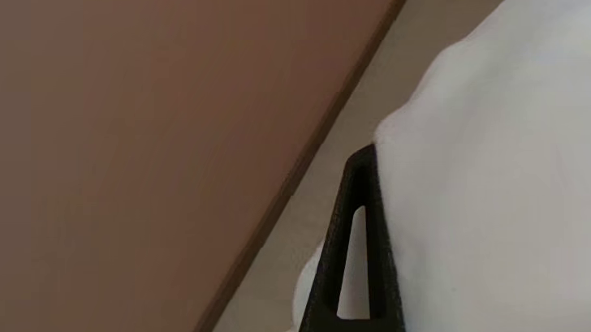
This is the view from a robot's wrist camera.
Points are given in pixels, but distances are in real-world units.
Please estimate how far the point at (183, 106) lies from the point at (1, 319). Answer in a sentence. My estimate is 0.43m.
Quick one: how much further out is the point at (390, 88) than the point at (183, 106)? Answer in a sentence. The point at (390, 88) sits 0.40m further back.
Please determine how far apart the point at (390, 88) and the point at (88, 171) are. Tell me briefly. Close to 0.79m.
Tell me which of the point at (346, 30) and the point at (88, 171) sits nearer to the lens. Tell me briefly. Closer: the point at (88, 171)
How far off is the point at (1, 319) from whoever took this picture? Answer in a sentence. The camera is 0.76m from the point at (1, 319).
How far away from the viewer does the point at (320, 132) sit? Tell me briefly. Approximately 1.30m.
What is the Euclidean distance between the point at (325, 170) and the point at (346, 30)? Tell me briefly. Somewhere around 0.36m.
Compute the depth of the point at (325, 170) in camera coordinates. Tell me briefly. Looks like 1.26m.
